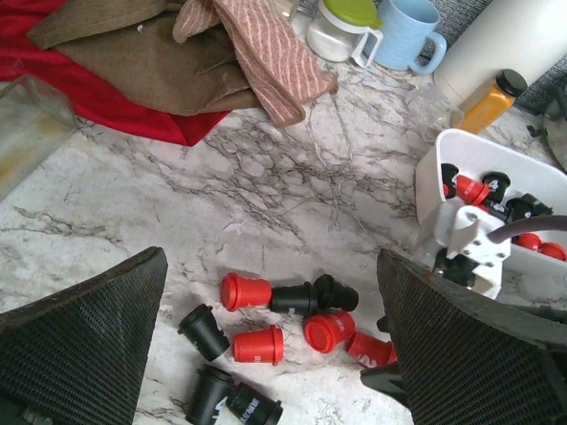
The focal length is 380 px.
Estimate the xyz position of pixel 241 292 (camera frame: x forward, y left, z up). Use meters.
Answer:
(0.340, 0.038, -0.073)

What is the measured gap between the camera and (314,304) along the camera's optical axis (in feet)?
1.17

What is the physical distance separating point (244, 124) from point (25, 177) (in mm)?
245

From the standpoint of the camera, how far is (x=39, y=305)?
0.09 meters

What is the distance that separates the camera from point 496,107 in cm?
55.5

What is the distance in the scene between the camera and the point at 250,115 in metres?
0.48

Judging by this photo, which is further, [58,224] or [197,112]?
[197,112]

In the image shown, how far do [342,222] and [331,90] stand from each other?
8.36 inches

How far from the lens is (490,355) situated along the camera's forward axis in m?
0.07

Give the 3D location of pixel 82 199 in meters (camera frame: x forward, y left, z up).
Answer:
(0.361, 0.197, 0.013)

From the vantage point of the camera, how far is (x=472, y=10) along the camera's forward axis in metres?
0.65

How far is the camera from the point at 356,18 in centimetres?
52.1

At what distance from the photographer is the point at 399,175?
52.3 cm

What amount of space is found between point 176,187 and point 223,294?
5.06 inches

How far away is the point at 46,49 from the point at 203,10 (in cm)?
17.7

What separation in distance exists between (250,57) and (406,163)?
279 millimetres

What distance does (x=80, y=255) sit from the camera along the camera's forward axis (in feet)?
1.11

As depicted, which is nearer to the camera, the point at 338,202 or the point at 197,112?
the point at 197,112

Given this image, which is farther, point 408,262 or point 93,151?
point 93,151

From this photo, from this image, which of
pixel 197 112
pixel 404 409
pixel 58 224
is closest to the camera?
pixel 58 224

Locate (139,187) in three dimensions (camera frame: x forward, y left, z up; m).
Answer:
(0.386, 0.151, 0.026)

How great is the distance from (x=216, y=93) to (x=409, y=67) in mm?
354

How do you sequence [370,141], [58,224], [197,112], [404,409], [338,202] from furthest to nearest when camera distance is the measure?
[370,141] > [338,202] > [197,112] > [404,409] > [58,224]
